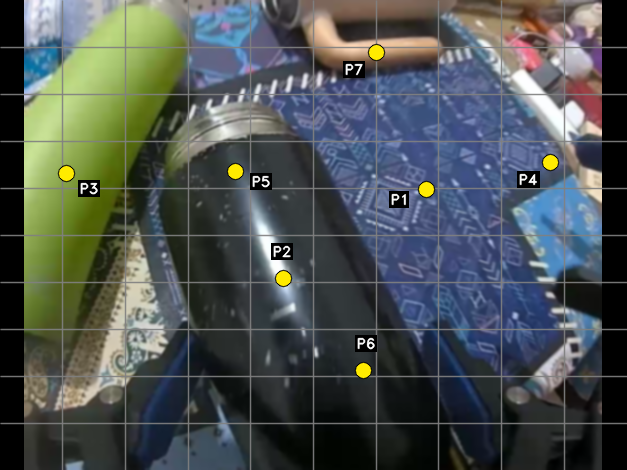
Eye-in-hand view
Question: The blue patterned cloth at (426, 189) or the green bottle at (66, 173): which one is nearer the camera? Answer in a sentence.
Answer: Checking the blue patterned cloth at (426, 189) against the green bottle at (66, 173), the one with less depth is the green bottle.

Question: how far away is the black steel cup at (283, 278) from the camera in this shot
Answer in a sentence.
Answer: The range from the camera to the black steel cup at (283, 278) is 86 mm.

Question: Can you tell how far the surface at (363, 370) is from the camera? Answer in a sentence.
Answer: The photo places the surface at (363, 370) at a depth of 81 mm.

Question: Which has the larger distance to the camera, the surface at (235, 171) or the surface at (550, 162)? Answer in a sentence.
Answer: Measured from the camera, the farther of the surface at (235, 171) and the surface at (550, 162) is the surface at (550, 162).

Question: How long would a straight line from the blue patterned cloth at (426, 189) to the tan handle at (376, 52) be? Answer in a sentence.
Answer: The real-world distance between the blue patterned cloth at (426, 189) and the tan handle at (376, 52) is approximately 94 mm.

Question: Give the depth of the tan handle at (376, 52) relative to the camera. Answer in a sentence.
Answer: The photo places the tan handle at (376, 52) at a depth of 189 mm.

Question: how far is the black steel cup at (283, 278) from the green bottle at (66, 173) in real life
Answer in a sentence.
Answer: Measured point to point, the green bottle at (66, 173) and the black steel cup at (283, 278) are 93 mm apart.

